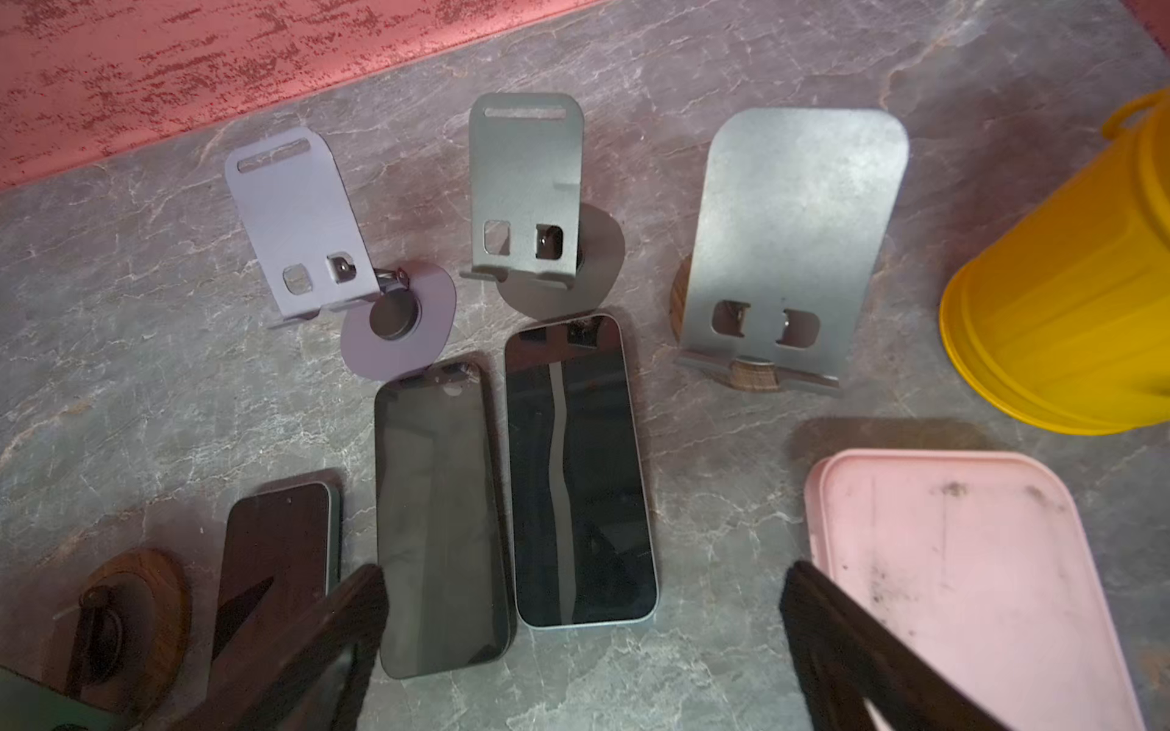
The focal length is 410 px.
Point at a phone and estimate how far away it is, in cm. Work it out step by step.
Location: (587, 580)
Endpoints: (510, 478), (640, 465)
Apparent size = √((640 - 510)² + (478 - 465)²) = 131 px
True size ≈ 6.9 cm
Distance from the camera = focal length × true size / apparent size = 410 × 6.9 / 131 = 21.6 cm
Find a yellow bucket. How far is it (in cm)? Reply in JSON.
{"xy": [1054, 313], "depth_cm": 15.2}
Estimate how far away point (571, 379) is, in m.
0.232
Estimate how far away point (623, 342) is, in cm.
23.2
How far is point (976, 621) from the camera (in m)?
0.148
